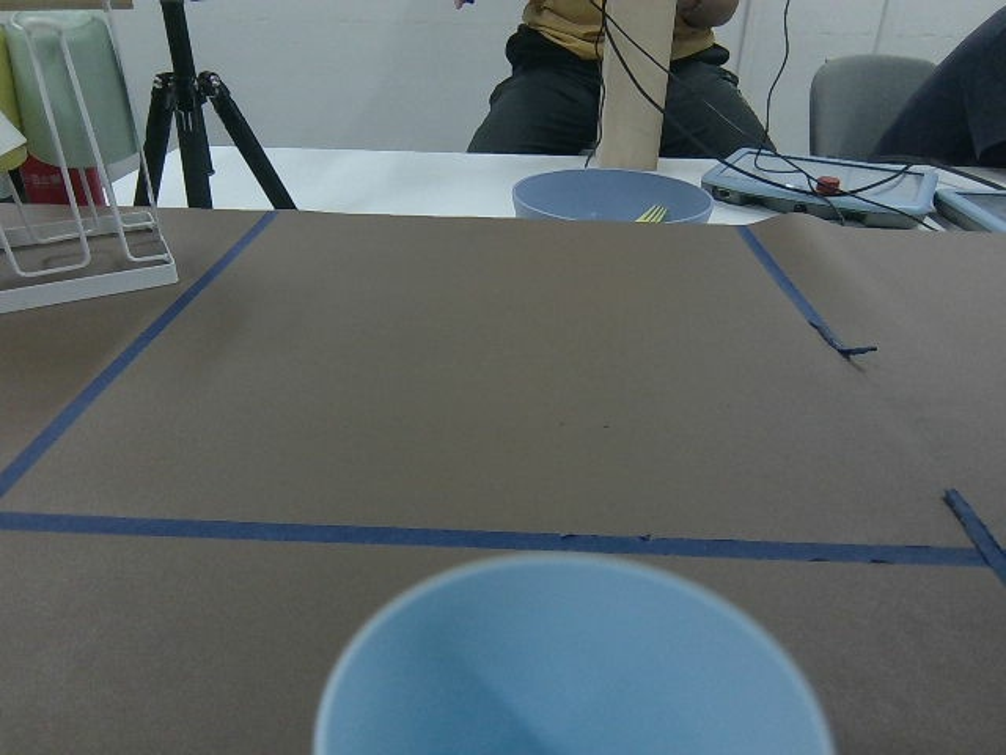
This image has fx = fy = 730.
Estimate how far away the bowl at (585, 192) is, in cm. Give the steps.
Real span ≈ 19.7 cm
Opposite edges: (513, 192), (711, 197)
Apparent span = √((711 − 513)² + (197 − 192)²) = 198 px
Distance = focal length × real span ÷ apparent span = 730 × 19.7 ÷ 198 = 72.6 cm
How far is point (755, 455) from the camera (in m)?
0.339
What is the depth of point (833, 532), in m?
0.294
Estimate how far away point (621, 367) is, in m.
0.407
